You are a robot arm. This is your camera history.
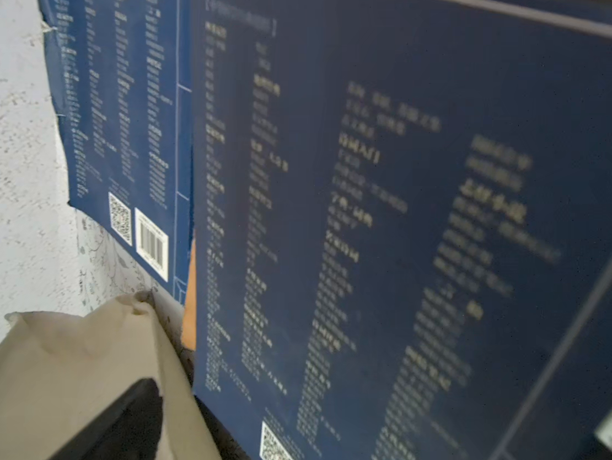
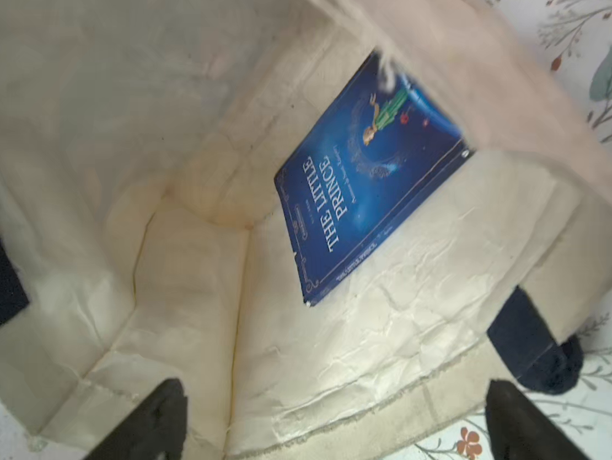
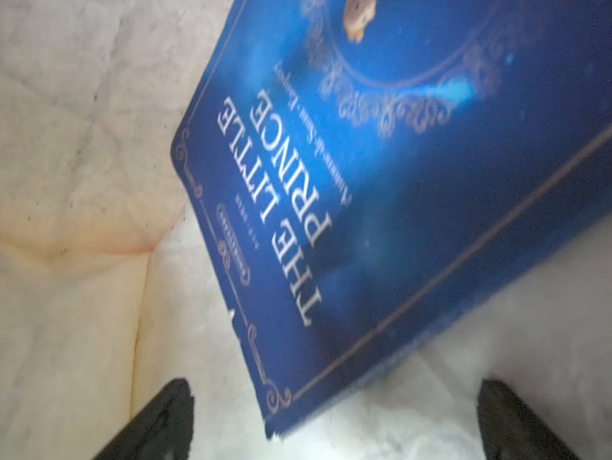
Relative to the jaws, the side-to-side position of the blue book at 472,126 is 0.031 m right.
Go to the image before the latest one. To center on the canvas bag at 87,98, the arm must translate left.
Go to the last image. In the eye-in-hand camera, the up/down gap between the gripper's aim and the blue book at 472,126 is 0.062 m up.
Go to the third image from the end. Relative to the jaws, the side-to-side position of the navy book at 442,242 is 0.021 m right.
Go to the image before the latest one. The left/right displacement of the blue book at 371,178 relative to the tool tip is 0.024 m right.
